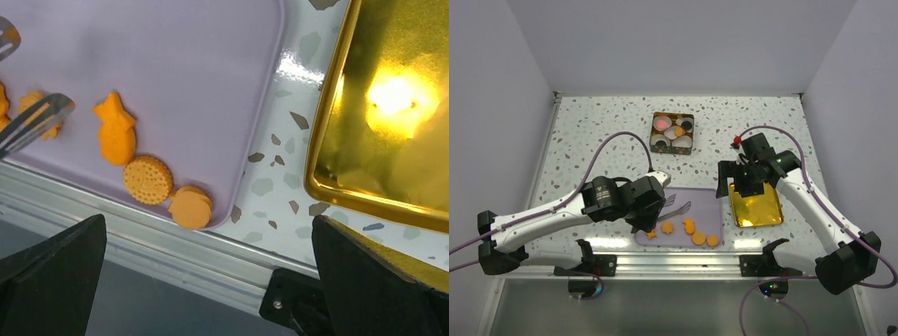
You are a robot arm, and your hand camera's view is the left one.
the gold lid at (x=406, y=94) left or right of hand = right
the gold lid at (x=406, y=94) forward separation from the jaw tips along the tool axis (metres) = 0.11
